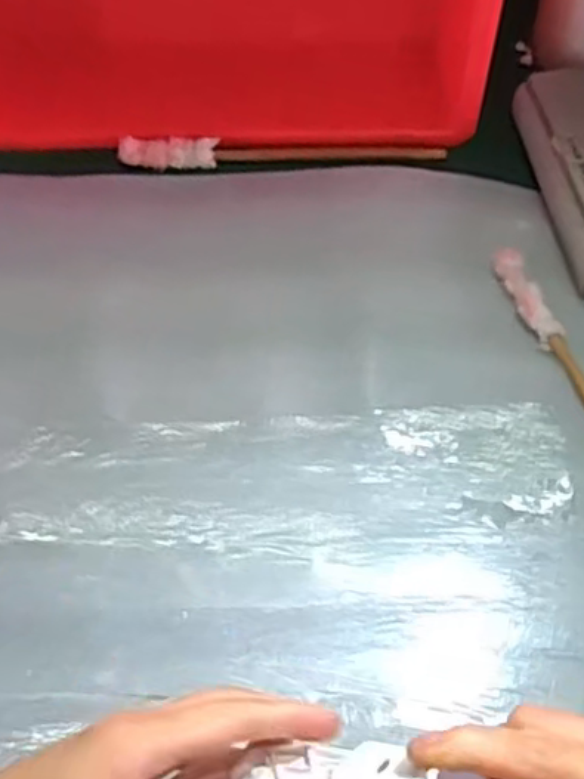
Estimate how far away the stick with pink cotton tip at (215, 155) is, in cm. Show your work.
Endpoints: (115, 155), (448, 155)
True span ~ 22.1 cm
Span in the image = 448 - 115 = 333 px
Focal length ~ 910 px
Distance from the camera = focal length * true span / span in the image = 910 * 22.1 / 333 = 60.4 cm
